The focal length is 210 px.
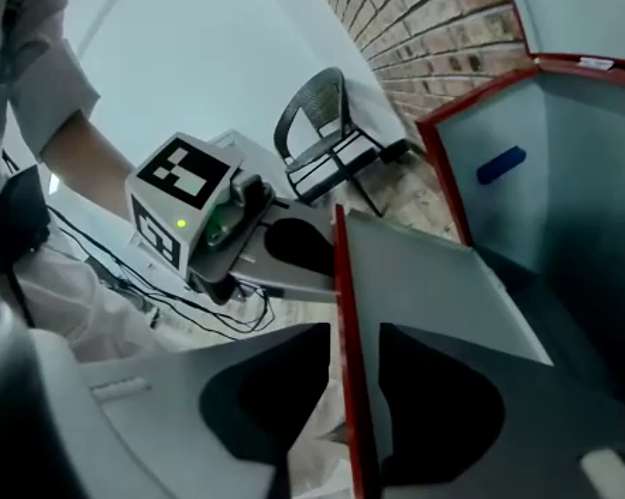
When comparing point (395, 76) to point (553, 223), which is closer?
point (553, 223)

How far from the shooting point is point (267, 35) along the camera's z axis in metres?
0.805

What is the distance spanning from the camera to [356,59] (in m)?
0.835

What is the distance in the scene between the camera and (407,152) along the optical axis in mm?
1133

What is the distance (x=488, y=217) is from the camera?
24.1cm

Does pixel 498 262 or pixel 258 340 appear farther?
pixel 498 262

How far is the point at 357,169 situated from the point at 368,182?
0.241 metres

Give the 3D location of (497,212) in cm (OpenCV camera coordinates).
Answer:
(26.8, -4.9, 23.5)

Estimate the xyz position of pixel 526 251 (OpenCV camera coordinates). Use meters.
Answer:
(0.416, 0.019, 0.292)

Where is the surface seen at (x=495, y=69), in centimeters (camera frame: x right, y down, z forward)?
(28.6, -29.0, 18.9)

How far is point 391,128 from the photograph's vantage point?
1.070m

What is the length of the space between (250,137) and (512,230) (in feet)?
4.483

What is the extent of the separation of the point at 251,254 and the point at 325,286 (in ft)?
0.202

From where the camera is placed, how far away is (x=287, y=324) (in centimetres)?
95.1

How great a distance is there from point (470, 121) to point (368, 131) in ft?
3.643

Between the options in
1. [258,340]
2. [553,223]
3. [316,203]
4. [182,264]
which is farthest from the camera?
[316,203]

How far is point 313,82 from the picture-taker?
942 millimetres

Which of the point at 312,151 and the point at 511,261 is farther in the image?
the point at 312,151

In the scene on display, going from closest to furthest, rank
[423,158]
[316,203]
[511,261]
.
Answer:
1. [511,261]
2. [423,158]
3. [316,203]

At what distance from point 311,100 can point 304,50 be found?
279 mm

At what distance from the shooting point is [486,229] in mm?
252

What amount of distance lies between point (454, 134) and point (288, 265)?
0.706 feet

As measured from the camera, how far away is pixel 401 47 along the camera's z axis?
16.55 inches
